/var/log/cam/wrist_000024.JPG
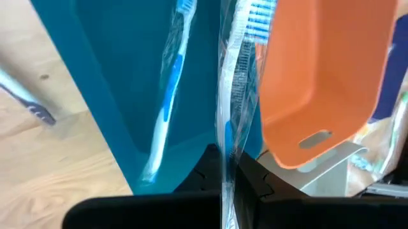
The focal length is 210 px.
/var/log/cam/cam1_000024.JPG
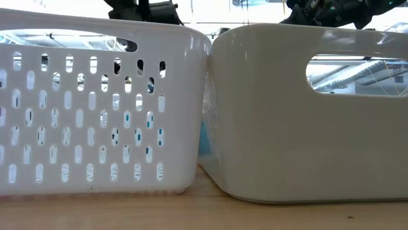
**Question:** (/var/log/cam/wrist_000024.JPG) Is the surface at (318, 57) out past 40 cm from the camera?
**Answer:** no

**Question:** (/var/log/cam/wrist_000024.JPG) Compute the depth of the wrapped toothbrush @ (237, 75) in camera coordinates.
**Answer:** Estimated at 8.6 cm.

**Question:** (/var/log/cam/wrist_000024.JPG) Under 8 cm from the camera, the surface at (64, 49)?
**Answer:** no

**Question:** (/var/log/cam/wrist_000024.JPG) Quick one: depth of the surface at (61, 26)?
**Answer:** Estimated at 11.4 cm.

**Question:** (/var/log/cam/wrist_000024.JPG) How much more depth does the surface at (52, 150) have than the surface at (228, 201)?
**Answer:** 10.1 cm behind.

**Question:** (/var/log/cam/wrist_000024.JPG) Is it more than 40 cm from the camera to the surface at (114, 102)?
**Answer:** no

